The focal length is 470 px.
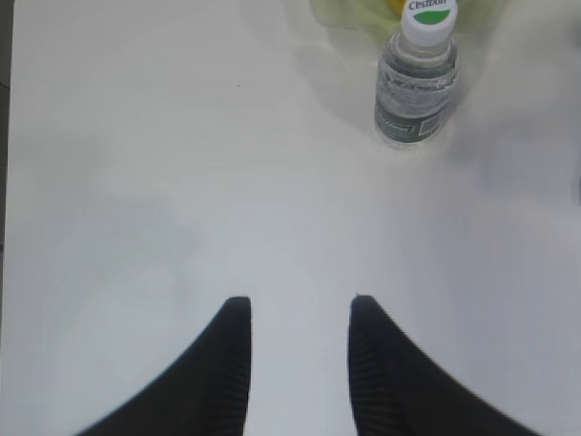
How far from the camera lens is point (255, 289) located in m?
0.439

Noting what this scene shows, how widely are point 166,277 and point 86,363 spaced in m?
0.110

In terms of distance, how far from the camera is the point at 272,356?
0.424 m

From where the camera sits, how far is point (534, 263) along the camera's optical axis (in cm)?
40.4

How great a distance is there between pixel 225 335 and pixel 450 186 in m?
0.374

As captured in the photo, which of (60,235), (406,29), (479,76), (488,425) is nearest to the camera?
(488,425)

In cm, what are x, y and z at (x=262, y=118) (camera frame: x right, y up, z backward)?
(-2.8, 10.1, -47.5)

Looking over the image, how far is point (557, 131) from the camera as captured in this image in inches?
16.70

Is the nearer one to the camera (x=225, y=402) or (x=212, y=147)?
(x=225, y=402)

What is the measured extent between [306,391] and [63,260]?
0.898 feet

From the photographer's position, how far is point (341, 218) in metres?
0.439

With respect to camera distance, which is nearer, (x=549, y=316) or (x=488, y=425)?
(x=488, y=425)

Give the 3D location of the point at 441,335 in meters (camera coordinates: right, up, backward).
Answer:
(0.128, -0.100, -0.404)

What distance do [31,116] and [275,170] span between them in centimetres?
28.6

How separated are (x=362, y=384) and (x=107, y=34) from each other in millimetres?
538

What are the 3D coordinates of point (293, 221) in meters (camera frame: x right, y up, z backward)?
(0.003, -0.004, -0.446)

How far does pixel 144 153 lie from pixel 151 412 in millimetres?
449

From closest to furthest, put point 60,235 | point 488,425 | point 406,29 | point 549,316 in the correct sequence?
point 488,425, point 406,29, point 549,316, point 60,235

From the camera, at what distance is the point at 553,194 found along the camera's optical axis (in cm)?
41.3

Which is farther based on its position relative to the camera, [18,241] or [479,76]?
[18,241]

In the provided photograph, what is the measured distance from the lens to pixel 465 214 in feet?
1.384

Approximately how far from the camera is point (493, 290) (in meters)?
0.404

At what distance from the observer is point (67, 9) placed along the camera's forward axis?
21.50 inches
